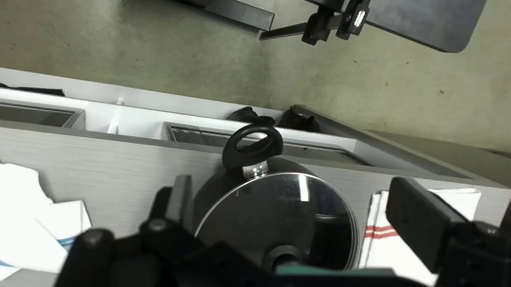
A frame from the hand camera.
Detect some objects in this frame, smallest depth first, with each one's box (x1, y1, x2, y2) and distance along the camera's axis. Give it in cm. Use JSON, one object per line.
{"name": "black pot with glass lid", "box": [185, 124, 358, 272], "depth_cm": 53.5}
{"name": "white towel with red stripes", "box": [359, 188, 481, 287], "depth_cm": 70.0}

